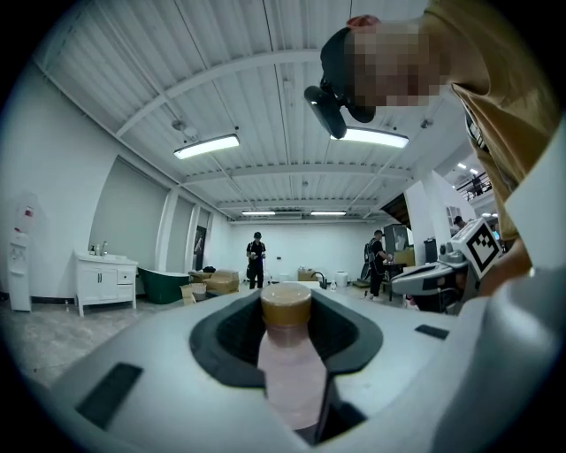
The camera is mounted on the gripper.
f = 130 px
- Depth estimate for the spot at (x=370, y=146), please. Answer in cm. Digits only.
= 182.1
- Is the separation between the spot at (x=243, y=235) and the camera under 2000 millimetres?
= No.
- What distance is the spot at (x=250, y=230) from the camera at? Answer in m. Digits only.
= 4.827
